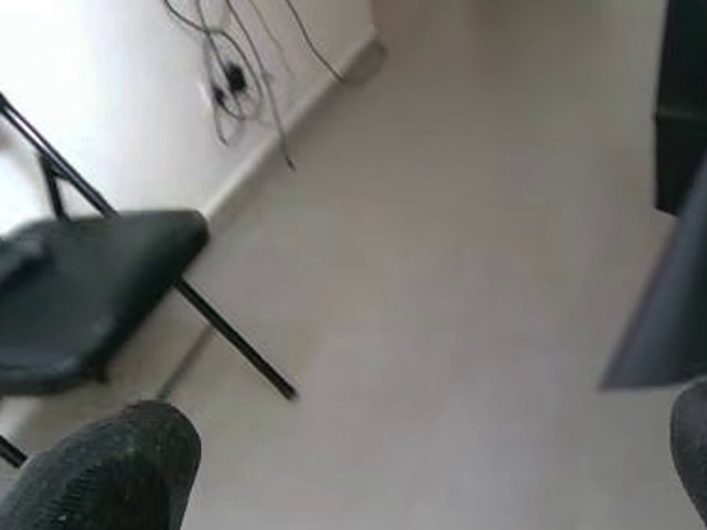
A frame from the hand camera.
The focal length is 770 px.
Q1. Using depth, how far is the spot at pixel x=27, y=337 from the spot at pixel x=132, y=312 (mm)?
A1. Just about 126 millimetres.

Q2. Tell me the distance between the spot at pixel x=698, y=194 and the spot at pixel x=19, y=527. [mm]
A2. Straight line: 350 millimetres.

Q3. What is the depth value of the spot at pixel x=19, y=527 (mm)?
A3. Approximately 69 millimetres.

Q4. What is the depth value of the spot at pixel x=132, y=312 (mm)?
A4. Close to 972 millimetres.

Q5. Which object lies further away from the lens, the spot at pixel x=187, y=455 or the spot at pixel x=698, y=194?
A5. The spot at pixel x=698, y=194 sits farther back.

